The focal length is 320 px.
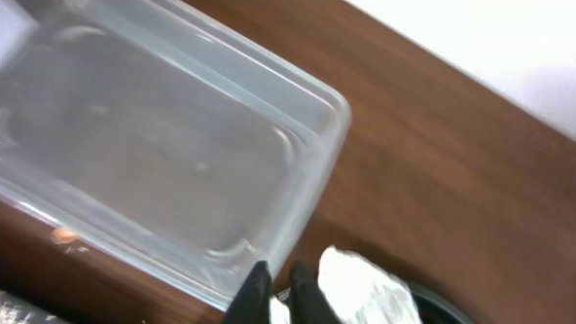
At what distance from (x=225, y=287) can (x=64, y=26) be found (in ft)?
1.061

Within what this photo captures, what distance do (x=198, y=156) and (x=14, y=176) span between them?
0.579 ft

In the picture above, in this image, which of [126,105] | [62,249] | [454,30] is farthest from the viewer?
[454,30]

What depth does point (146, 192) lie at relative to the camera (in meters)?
0.315

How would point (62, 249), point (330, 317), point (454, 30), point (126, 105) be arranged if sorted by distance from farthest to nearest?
point (454, 30) → point (126, 105) → point (62, 249) → point (330, 317)

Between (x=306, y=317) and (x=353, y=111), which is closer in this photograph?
(x=306, y=317)

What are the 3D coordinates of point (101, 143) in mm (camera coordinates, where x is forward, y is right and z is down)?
(317, -190, -19)

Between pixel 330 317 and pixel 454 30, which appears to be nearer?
pixel 330 317

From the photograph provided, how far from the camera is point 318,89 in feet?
0.863

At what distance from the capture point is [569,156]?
1.354 ft

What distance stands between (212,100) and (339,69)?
156mm

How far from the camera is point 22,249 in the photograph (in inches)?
11.43

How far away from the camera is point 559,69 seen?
347mm

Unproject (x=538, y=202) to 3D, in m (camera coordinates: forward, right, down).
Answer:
(0.391, 0.310, 0.051)

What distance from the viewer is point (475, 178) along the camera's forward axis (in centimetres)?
38.3

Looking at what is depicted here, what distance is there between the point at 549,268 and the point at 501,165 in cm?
13.1

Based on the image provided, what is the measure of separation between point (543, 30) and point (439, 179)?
0.181 meters

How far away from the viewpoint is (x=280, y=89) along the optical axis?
0.305 metres

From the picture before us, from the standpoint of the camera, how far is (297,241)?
333mm

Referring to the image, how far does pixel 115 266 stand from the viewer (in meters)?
0.301

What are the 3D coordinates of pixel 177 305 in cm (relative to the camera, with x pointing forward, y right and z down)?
(30.3, -10.8, 13.9)

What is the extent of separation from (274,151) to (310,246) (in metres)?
0.109

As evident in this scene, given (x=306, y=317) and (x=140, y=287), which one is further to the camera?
(x=140, y=287)
